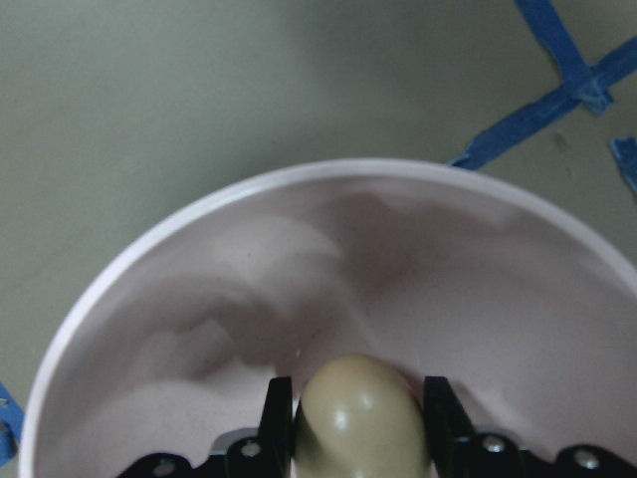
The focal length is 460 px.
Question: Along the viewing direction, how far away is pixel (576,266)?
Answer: around 15 cm

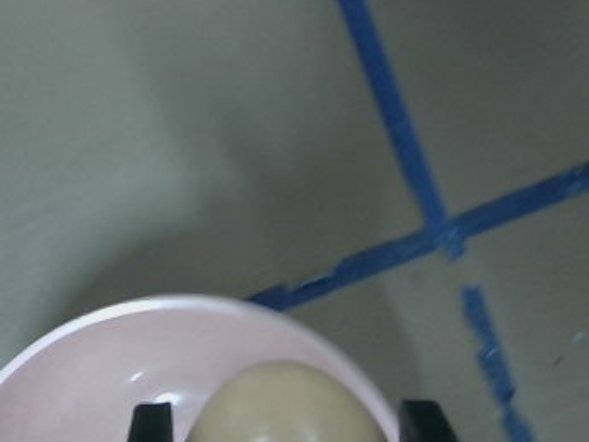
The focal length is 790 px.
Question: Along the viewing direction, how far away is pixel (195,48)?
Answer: around 29 cm

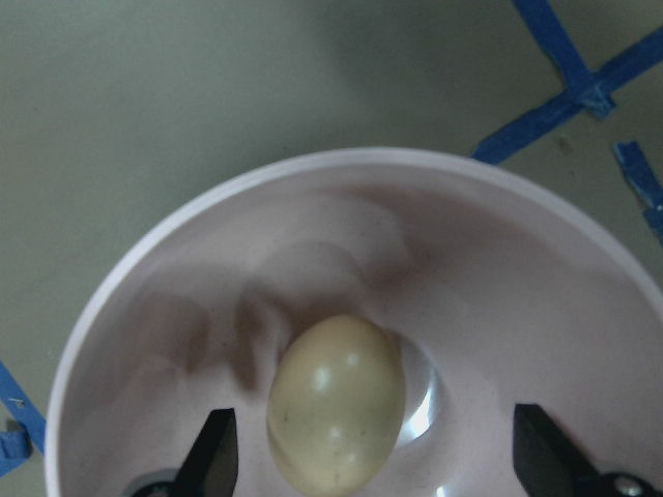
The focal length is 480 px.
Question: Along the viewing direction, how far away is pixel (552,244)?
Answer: around 11 cm

